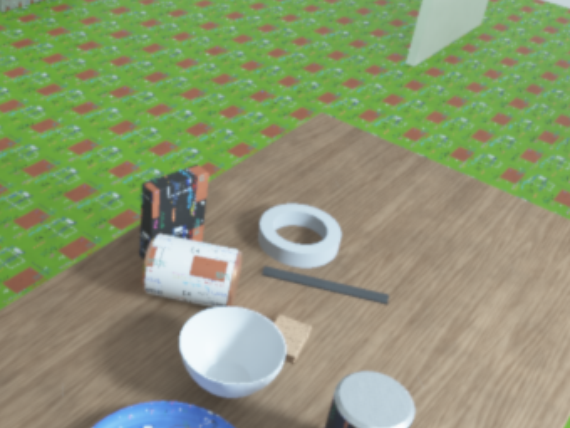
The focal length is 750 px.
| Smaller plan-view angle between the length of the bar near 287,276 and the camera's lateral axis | 10° |
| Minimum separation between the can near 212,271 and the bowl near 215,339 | 37mm |
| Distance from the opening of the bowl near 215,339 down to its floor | 55mm |
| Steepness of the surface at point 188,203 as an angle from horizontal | 90° |
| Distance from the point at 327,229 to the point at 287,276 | 103mm |
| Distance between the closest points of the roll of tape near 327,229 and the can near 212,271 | 77mm |
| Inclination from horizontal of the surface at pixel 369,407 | 0° |
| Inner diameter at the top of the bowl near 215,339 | 111mm |
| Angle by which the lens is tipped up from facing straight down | 55° |
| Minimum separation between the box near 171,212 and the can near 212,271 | 8mm |
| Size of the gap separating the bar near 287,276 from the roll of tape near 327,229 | 16mm |
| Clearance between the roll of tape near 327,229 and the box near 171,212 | 80mm |
